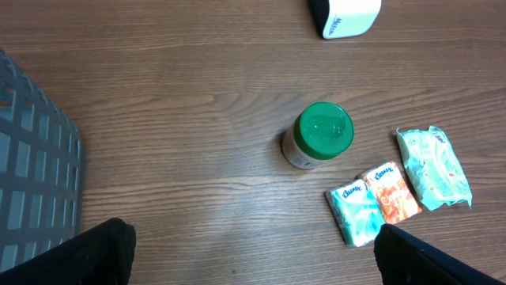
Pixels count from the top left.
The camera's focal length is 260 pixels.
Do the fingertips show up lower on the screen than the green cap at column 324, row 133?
Yes.
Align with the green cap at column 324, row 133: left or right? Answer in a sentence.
The lateral correction needed for the green cap at column 324, row 133 is to the right.
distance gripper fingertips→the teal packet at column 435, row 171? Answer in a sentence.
The Euclidean distance from the gripper fingertips to the teal packet at column 435, row 171 is 37 centimetres.
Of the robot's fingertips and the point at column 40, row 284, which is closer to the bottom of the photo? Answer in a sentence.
The point at column 40, row 284 is nearer the bottom of the photo than the robot's fingertips.
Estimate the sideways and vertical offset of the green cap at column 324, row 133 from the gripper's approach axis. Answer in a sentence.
Aligning the claw with the green cap at column 324, row 133 in the gripper's own frame takes 8 centimetres to the right and 4 centimetres down.
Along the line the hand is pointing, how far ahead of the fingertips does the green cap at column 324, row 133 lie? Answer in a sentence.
The axial distance from the jaws to the green cap at column 324, row 133 is 19 centimetres.
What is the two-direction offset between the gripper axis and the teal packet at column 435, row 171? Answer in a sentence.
In gripper coordinates, pointing the fingers straight at the teal packet at column 435, row 171 calls for a shift of 26 centimetres to the right and 12 centimetres down.
